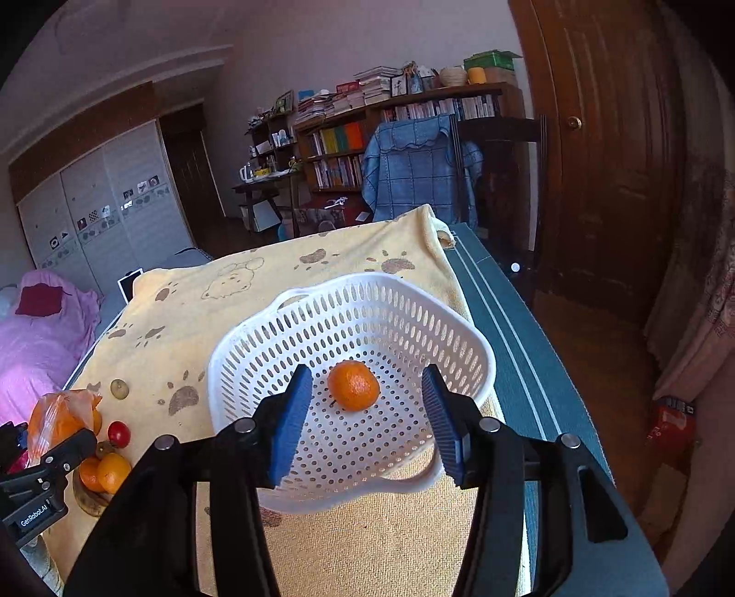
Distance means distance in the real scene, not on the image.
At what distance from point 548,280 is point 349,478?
1.55 meters

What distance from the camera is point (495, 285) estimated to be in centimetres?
32.2

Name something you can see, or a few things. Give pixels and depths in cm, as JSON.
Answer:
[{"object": "orange", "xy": [353, 385], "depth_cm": 20.3}, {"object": "basket", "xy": [257, 348], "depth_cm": 21.9}]

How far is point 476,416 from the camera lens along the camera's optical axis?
8.2 cm

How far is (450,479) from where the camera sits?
152mm

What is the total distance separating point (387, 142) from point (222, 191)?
4.52m

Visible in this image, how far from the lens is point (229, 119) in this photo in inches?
120.87

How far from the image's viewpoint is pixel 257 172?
2181mm

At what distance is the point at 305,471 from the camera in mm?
171

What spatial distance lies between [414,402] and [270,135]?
286.1 centimetres

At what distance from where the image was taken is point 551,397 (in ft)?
0.60

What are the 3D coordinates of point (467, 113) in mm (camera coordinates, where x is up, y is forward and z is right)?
(861, 1028, 474)

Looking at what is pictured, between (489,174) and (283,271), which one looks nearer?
(283,271)

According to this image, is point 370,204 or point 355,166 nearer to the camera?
point 370,204

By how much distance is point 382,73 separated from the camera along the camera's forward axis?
3.715 ft

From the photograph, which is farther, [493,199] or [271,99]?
[271,99]

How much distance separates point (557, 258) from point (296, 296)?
1.47m

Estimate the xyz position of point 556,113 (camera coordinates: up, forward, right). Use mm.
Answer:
(843, 834, 867)
